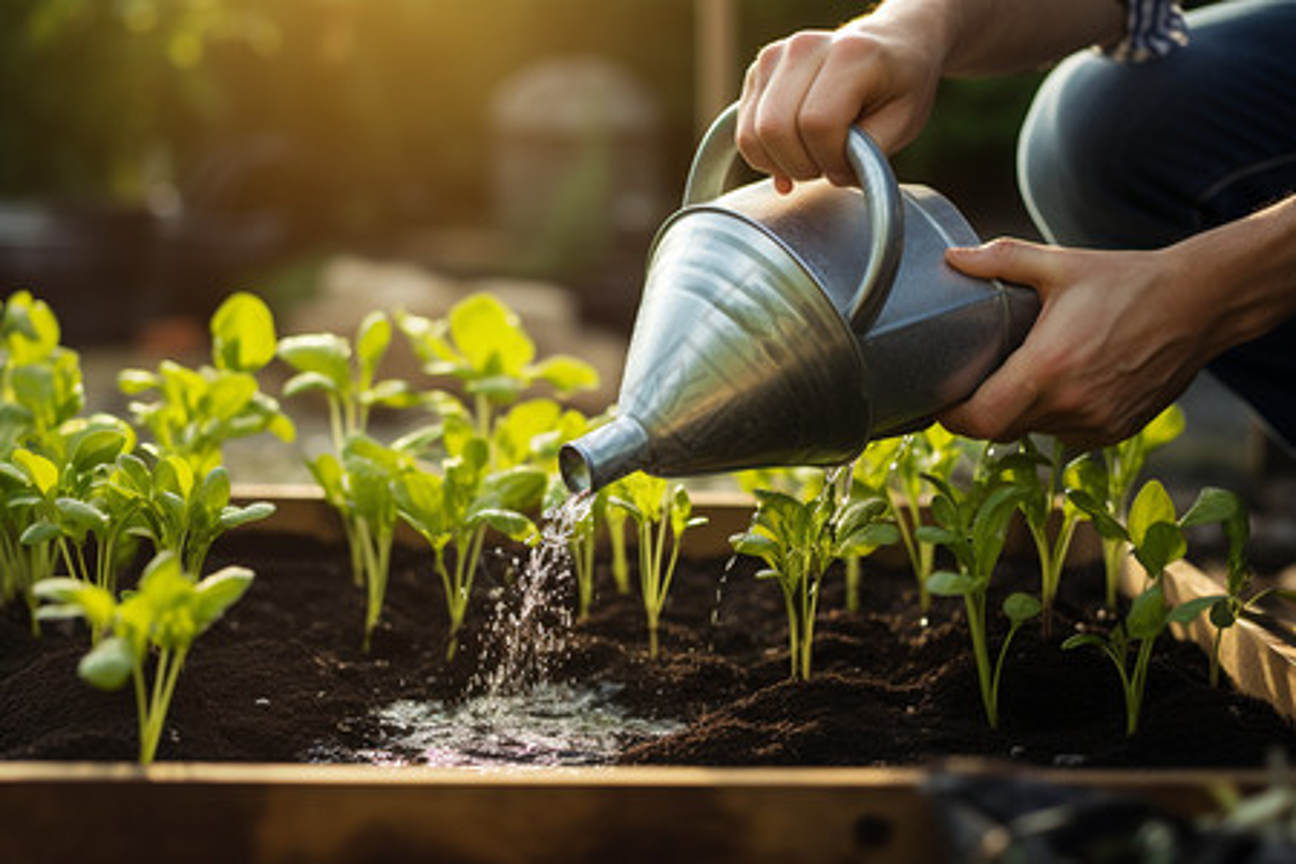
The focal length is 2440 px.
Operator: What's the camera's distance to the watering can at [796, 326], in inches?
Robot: It's 53.3 in away.
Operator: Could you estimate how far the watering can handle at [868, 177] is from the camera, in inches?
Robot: About 53.5 in from the camera.
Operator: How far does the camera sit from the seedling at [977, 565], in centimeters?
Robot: About 147.0 cm.
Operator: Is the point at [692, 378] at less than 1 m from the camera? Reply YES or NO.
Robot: NO
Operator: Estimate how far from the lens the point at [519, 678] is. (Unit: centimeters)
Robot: The camera is 159.9 cm from the point at [519, 678].
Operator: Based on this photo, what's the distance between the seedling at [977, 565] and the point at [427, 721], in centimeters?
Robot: About 35.5 cm, straight-line.
